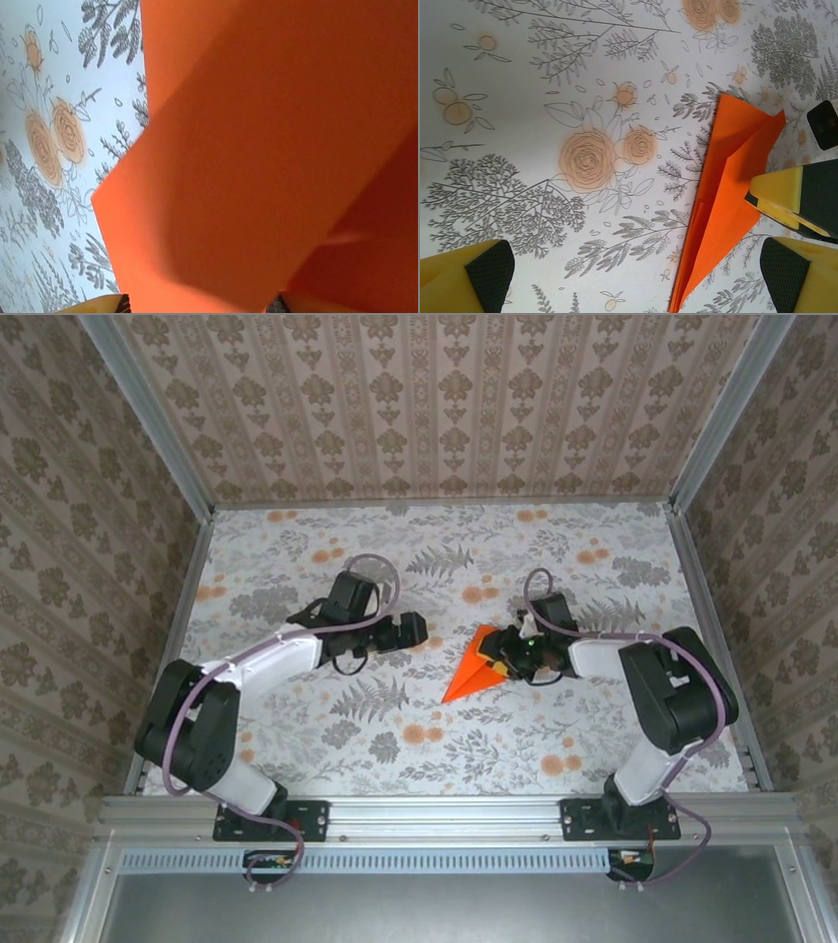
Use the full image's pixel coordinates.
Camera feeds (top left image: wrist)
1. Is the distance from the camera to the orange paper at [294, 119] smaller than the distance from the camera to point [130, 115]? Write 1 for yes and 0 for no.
1
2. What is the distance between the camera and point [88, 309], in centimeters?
Approx. 8.0cm.
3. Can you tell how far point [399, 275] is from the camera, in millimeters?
Approx. 71mm.
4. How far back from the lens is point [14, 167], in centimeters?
Approx. 25.8cm.
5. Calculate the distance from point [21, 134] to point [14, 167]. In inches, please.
Approx. 1.9in.
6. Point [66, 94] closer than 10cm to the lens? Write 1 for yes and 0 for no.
0
